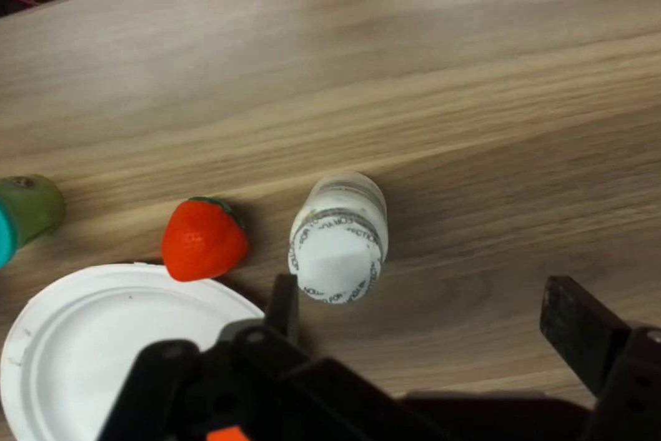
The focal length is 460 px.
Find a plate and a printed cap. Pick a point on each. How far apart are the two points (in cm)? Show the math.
Plate: pixel (90, 338), depth ~ 31.4 cm
Printed cap: pixel (337, 259), depth ~ 19.1 cm
Difference in the image plane ~ 18.0 cm
Depth difference = 31.4 - 19.1 = 12.3 cm
Straight-line distance = sqrt(difference in the image plane**2 + depth difference**2) = sqrt(18.0**2 + 12.3**2) = 21.8 cm
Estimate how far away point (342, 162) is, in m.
0.26
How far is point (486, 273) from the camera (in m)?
0.28
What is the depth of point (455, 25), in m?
0.23
